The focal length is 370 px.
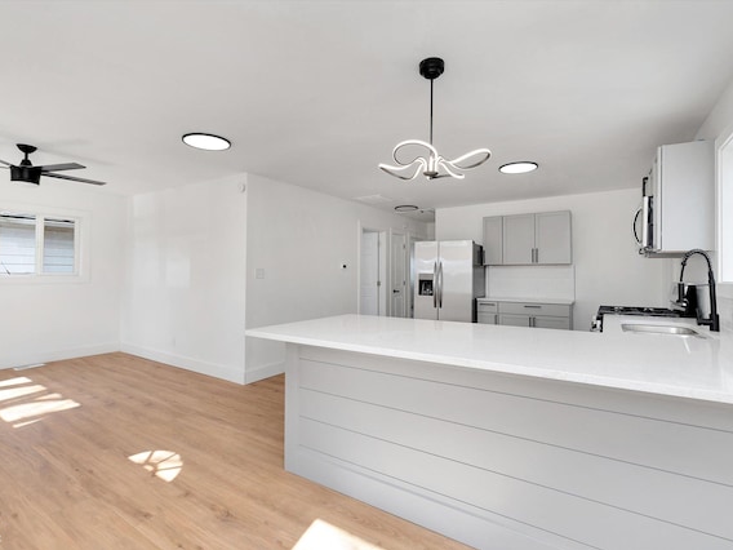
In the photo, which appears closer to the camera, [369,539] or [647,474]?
[647,474]

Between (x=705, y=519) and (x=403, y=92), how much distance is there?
94.0 inches

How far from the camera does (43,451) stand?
255cm

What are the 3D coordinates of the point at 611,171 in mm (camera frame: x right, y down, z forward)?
(2611, -1111, 4048)

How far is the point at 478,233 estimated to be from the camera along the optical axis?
231 inches

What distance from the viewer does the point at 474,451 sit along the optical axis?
1729mm

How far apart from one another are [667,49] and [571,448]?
1964 mm

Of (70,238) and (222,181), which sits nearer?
(222,181)

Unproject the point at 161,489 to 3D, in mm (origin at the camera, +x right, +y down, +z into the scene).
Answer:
(-1166, 1223, 2116)

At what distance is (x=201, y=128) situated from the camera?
2884 mm

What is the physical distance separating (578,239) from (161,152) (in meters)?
5.15

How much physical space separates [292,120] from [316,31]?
1.05 m

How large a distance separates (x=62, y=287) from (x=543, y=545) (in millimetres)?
6173

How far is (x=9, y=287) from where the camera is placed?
4.64 meters

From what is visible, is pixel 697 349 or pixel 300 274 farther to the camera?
pixel 300 274

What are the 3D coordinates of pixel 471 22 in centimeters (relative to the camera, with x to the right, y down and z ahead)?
(47, -113, 168)

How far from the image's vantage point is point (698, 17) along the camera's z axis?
5.42 ft

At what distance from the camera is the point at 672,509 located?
4.40 ft

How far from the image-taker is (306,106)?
252 cm

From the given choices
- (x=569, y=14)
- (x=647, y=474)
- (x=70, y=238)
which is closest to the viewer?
(x=647, y=474)

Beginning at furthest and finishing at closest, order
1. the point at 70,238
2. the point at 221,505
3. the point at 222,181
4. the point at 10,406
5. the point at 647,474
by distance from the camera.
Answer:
the point at 70,238
the point at 222,181
the point at 10,406
the point at 221,505
the point at 647,474

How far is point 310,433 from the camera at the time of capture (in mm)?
2248

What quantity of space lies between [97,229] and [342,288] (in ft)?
12.1
